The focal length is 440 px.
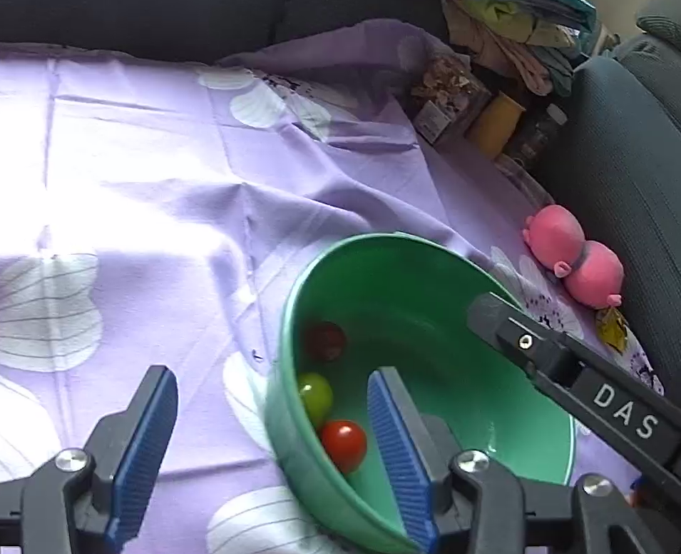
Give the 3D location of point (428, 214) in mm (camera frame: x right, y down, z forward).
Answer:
(89, -62, 433)

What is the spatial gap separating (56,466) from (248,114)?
43.3cm

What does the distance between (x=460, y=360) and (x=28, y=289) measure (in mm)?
301

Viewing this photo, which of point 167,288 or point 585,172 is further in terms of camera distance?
point 585,172

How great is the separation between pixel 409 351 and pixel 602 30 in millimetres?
1036

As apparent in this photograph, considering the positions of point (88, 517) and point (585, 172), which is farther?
point (585, 172)

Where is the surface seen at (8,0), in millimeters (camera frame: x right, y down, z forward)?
(-374, -328, 322)

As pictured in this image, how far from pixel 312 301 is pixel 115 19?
438mm

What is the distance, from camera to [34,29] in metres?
0.363

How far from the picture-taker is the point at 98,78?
373 mm

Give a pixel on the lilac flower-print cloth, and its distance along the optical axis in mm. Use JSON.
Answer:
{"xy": [104, 170], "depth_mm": 305}

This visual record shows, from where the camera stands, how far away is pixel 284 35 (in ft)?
1.785

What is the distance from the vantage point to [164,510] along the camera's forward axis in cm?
17.6

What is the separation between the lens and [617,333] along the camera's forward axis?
1.939 ft

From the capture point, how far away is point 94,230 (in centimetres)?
24.5

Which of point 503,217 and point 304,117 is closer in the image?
point 304,117

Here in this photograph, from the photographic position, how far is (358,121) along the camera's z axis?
0.538m

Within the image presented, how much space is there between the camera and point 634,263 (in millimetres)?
620
